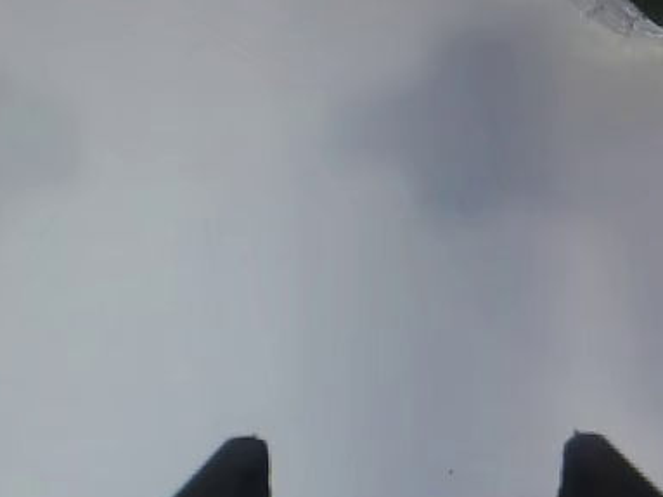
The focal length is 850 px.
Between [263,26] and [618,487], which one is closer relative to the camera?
[618,487]

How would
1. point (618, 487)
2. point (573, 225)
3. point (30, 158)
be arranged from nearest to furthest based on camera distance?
point (618, 487) < point (30, 158) < point (573, 225)

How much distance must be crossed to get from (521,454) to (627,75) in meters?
0.14

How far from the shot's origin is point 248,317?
286 millimetres

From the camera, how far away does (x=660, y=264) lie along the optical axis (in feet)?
0.99

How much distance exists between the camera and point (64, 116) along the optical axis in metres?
0.28

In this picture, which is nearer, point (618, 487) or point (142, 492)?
point (618, 487)

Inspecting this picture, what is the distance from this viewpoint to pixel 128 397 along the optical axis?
0.927ft

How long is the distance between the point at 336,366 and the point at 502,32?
12.9cm

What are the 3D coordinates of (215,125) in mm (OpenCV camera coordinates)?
(-38, -40, 284)

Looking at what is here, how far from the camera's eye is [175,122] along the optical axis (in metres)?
0.28

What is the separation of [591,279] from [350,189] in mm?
93

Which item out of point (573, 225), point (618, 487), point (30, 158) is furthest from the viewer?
point (573, 225)

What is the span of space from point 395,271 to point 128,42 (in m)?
0.11

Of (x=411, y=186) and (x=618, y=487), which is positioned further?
(x=411, y=186)

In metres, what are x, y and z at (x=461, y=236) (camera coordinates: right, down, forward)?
(0.045, -0.004, 0.293)

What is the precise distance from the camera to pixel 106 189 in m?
0.28

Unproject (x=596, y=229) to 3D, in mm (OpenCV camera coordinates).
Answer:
(95, -7, 299)

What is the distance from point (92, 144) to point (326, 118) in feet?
0.25

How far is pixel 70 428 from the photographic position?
0.922 feet

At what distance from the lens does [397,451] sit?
0.29 metres

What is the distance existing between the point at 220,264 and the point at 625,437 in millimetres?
158

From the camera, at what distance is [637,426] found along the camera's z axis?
303 millimetres
